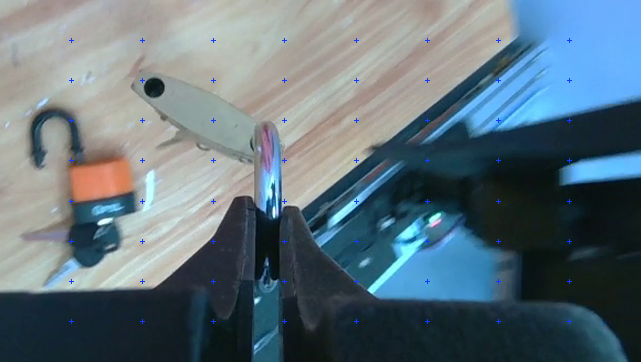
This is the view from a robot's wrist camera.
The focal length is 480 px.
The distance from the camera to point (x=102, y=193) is 13.1 inches.
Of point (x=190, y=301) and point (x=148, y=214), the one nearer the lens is point (x=190, y=301).
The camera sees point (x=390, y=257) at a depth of 23.7 inches.
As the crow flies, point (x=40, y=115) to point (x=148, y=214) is 4.6 inches.
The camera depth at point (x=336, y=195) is 20.8 inches.
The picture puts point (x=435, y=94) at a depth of 23.7 inches.
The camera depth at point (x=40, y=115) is 12.2 inches.
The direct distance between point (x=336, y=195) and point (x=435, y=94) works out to 7.5 inches.
